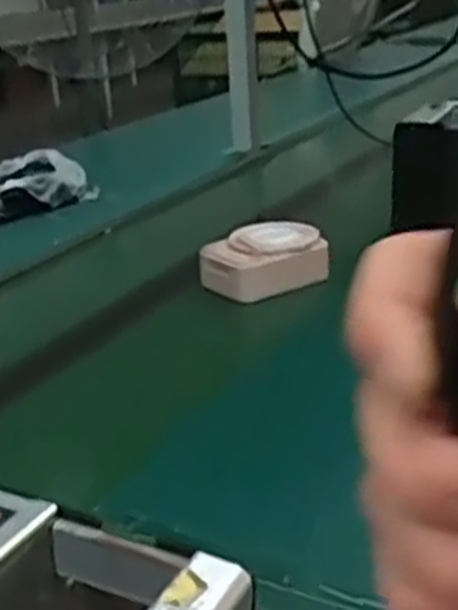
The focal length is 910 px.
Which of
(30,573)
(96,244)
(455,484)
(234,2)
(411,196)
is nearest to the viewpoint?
(455,484)

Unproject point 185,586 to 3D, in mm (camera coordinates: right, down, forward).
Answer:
(-15, 96, 307)

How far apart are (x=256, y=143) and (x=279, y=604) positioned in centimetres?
124.1

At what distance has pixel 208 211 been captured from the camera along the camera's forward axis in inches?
53.89

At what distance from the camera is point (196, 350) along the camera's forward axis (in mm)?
995

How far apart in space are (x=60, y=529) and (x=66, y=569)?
1.8 centimetres

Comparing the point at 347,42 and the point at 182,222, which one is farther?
the point at 347,42

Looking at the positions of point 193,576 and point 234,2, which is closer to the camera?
point 193,576

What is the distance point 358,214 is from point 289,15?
1.69 m

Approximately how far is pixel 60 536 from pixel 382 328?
0.666ft

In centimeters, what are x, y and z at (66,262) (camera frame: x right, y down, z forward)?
(-21.0, -5.3, 120.0)

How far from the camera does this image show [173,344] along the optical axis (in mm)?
988

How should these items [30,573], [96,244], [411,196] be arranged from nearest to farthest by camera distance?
1. [30,573]
2. [411,196]
3. [96,244]

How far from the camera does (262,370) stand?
39.97 inches

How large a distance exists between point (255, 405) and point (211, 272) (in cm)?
15.7

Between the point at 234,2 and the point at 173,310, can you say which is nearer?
the point at 173,310

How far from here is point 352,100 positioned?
2.24 m

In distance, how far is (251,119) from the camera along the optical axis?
1657 mm

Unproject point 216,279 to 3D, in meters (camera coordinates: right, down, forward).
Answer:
(-0.013, -0.026, 0.993)

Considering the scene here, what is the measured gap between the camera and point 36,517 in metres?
0.34

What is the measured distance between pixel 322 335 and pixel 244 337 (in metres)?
0.09

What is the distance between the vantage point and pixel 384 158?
4.134 feet

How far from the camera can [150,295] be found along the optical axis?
0.99 metres
